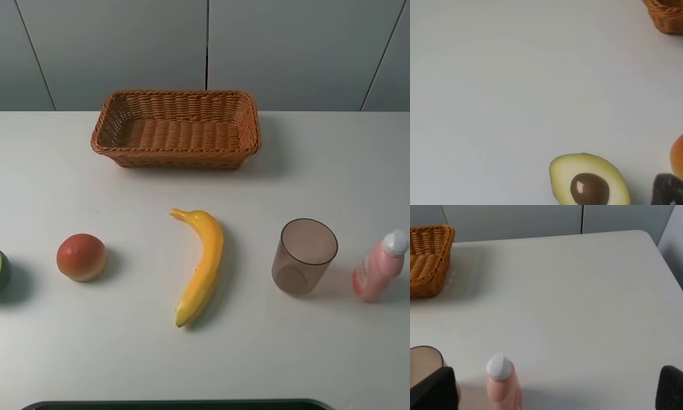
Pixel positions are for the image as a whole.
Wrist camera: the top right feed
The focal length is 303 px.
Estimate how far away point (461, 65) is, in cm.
49.0
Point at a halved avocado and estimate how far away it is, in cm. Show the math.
Location: (590, 189)
Endpoints: (556, 197), (624, 181)
Size in pixels = √((624 − 556)² + (197 − 181)²) = 70 px
True size ≈ 7.2 cm
Distance = focal length × true size / size in pixels = 303 × 7.2 / 70 = 31.2 cm
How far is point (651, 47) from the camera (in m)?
0.48
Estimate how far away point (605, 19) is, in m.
0.53
